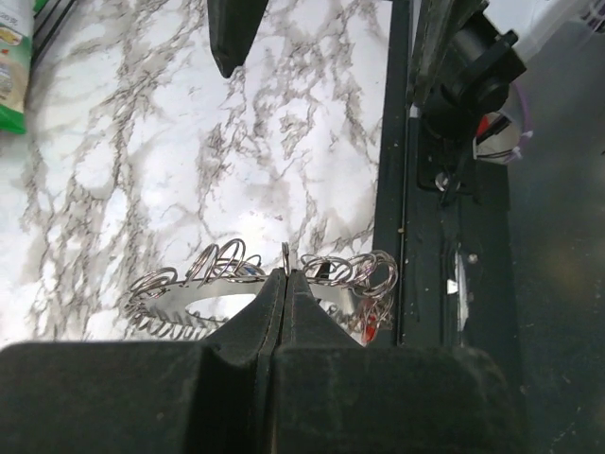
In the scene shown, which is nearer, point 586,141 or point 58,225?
point 58,225

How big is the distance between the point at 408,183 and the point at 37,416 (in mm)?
457

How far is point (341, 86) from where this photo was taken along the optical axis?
0.512 m

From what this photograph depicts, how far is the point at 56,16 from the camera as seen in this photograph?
51.8cm

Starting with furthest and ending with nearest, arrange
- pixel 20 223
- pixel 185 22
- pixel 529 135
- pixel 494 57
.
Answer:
pixel 185 22 → pixel 529 135 → pixel 20 223 → pixel 494 57

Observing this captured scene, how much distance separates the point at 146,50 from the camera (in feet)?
1.689

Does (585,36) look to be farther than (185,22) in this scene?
Yes

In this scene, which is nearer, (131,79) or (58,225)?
(58,225)

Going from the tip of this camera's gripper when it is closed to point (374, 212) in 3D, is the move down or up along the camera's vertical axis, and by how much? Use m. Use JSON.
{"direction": "up", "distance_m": 0.041}

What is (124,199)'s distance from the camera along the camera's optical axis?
1.379 feet

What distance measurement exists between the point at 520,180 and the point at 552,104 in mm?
150

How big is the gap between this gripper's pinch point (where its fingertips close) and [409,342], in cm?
27.2

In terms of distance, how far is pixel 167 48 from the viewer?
0.519 m

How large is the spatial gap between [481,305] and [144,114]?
46.2cm

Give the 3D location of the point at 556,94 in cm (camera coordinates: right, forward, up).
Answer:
(36.3, 52.8, 19.8)

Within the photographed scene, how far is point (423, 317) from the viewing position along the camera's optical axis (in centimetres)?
38.9

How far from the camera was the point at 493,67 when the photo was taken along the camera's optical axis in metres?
0.354

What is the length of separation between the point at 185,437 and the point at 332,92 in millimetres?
518

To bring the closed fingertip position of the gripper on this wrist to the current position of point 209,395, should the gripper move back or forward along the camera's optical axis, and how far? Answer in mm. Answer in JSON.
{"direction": "back", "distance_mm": 108}

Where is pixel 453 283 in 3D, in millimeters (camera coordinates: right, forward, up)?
(163, 405, -57)

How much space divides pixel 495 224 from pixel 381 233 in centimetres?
13.8

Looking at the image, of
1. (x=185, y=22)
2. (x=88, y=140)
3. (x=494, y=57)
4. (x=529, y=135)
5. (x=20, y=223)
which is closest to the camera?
(x=494, y=57)

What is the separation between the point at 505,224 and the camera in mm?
436

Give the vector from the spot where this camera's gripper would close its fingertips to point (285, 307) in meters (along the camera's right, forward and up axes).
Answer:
(0.001, -0.046, -0.002)

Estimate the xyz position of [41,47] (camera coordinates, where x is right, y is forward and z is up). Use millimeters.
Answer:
(-355, 492, 247)

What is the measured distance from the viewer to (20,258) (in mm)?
385

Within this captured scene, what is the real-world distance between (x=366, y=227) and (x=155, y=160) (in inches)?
10.38
